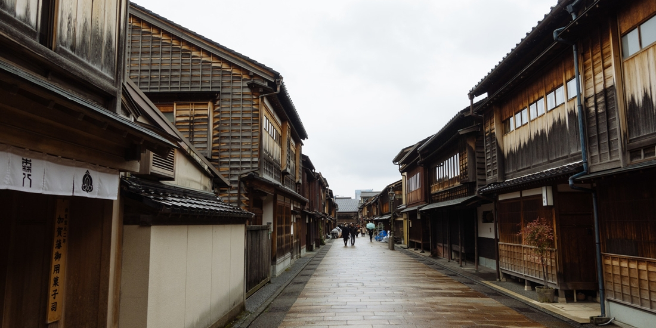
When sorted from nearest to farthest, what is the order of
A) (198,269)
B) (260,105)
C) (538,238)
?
(198,269) → (538,238) → (260,105)

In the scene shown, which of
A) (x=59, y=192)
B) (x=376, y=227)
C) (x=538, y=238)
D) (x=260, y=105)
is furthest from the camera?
(x=376, y=227)

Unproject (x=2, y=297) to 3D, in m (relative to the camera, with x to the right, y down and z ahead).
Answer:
(-4.48, 1.84, 5.92)

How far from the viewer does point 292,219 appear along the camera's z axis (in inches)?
1092

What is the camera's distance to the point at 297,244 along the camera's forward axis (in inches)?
1198

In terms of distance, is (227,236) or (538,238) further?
(538,238)

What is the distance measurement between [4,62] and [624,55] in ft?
38.8

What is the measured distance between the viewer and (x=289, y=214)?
26312mm

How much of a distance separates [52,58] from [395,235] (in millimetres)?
52747

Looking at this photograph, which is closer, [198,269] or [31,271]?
[31,271]

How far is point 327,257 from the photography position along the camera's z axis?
104 feet

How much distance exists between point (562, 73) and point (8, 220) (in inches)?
560

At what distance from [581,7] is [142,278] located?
11.9m

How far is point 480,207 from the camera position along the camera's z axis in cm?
2198

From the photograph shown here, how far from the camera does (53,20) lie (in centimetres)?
554

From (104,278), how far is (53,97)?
3204mm

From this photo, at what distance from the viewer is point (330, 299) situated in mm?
14258

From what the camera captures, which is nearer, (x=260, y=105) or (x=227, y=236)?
(x=227, y=236)

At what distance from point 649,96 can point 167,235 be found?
10124mm

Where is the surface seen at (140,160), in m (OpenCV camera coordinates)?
(-3.29, -0.06, 7.55)

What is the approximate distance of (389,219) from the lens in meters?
55.2

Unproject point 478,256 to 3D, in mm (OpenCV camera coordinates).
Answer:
(7637, 4673, 21828)

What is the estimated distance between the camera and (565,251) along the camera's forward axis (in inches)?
516
